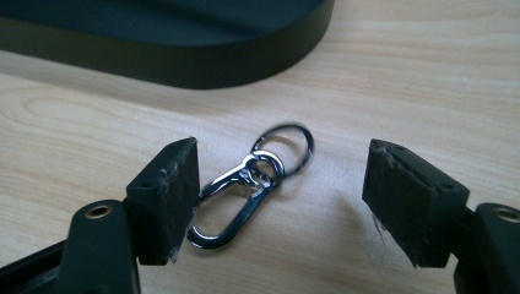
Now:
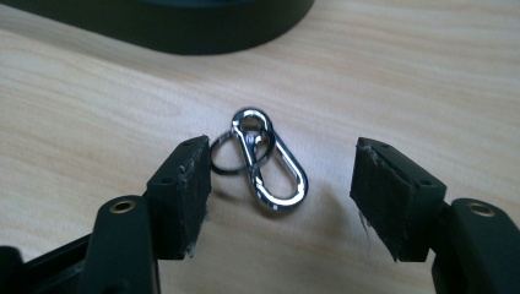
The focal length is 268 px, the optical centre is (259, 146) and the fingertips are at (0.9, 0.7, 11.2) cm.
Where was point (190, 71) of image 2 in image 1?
[213, 105]
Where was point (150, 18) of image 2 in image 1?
[172, 59]
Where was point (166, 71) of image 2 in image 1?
[189, 107]
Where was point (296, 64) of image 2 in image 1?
[318, 88]
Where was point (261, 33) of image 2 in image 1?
[280, 61]
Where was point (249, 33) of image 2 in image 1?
[269, 63]
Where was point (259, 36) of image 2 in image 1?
[278, 64]
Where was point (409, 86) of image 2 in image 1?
[438, 100]
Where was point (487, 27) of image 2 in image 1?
[513, 31]
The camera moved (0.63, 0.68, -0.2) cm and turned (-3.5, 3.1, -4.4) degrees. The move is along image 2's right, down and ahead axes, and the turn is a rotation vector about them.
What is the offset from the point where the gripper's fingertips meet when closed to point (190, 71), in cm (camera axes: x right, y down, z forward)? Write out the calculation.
Match in image 1: (213, 105)
Lens distortion: small
Without the rotation = (213, 105) rotated by (3.5, -3.1, 4.4) degrees = (201, 83)
Parallax in y = 83 - 71 = 12 px
Pixels from centre = 83 - 146 = -63 px
Depth = (focal length · move down - pixels from centre · move ahead) / parallax = (268 · 0.68 - (-63) · (-0.2)) / 12 = (182.24 - 12.6) / 12 = 169.64 / 12 = 14.1 cm
Right of the camera = (x - centre x) · depth / focal length = (190 - 259) · 14.1 / 268 = -3.6 cm
Down from the camera = (y - centre y) · depth / focal length = (71 - 146) · 14.1 / 268 = -3.9 cm
Offset = (right, down, depth) - fingertips = (-3.6, -3.9, 14.1) - (0.9, 0.7, 11.2) = (-4.5, -4.6, 2.9) cm
Would closing now pinch that exact spot? no
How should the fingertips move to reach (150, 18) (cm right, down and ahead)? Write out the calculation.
Match in image 1: (172, 59)
Lens distortion: small
Without the rotation = (172, 59) rotated by (3.5, -3.1, 4.4) degrees = (161, 31)
Parallax in y = 31 - 18 = 13 px
Pixels from centre = 31 - 146 = -115 px
Depth = (focal length · move down - pixels from centre · move ahead) / parallax = (268 · 0.68 - (-115) · (-0.2)) / 13 = (182.24 - 23) / 13 = 159.24 / 13 = 12.2 cm
Right of the camera = (x - centre x) · depth / focal length = (150 - 259) · 12.2 / 268 = -5.0 cm
Down from the camera = (y - centre y) · depth / focal length = (18 - 146) · 12.2 / 268 = -5.8 cm
Offset = (right, down, depth) - fingertips = (-5.0, -5.8, 12.2) - (0.9, 0.7, 11.2) = (-5.9, -6.5, 1.0) cm
Would closing now pinch that exact spot? no
